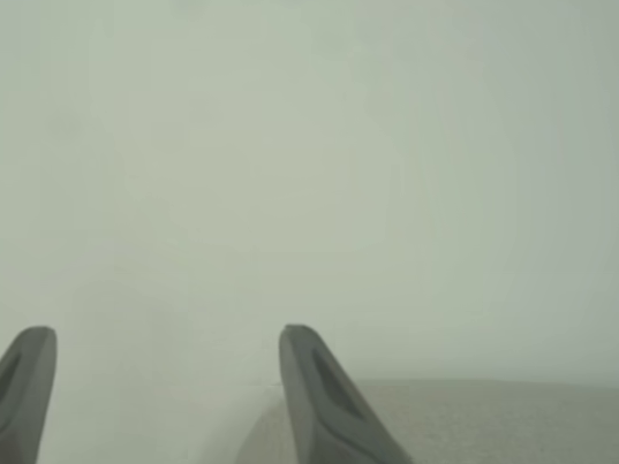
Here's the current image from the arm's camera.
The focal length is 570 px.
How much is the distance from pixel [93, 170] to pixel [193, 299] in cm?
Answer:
14.6 cm.
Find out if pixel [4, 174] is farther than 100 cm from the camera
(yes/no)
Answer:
No.
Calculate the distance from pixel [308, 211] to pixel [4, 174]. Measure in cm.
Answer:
26.8 cm.
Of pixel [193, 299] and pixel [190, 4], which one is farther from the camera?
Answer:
Pixel [193, 299].
